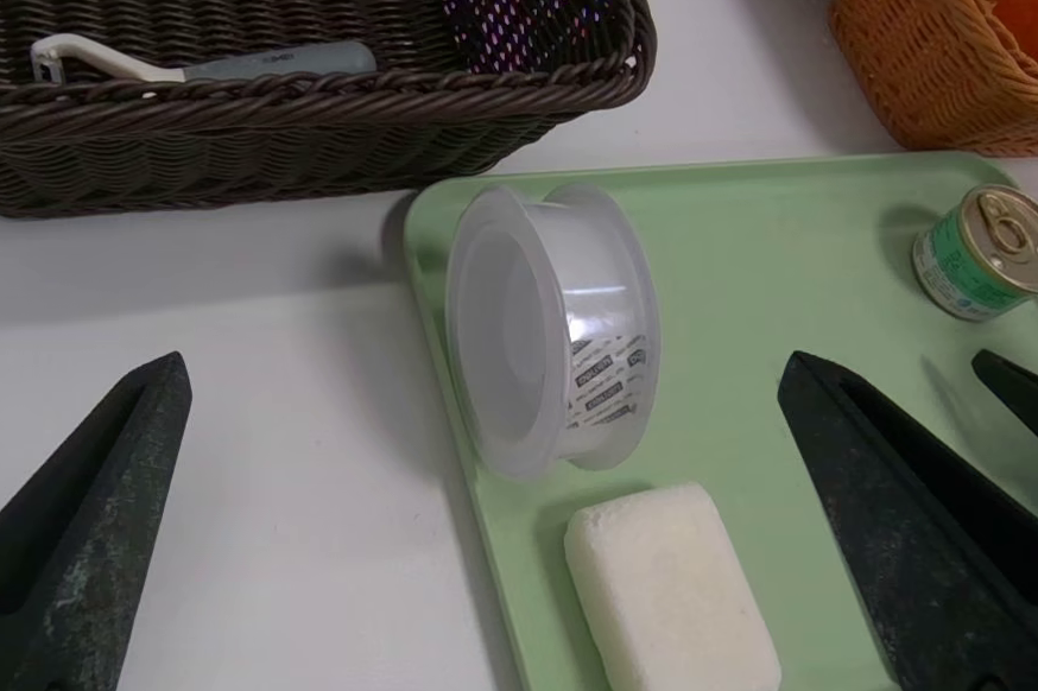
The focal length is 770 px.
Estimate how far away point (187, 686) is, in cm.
26.5
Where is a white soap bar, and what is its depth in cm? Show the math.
Position in the image: (663, 589)
Edge pixels: (593, 635), (745, 579)
Size in pixels = sqrt((745 - 593)^2 + (635 - 579)^2) = 162 px
Physical size: about 6.2 cm
Depth = focal length * physical size / size in pixels = 770 * 6.2 / 162 = 29.5 cm
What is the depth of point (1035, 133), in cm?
43.2
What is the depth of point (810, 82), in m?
0.460
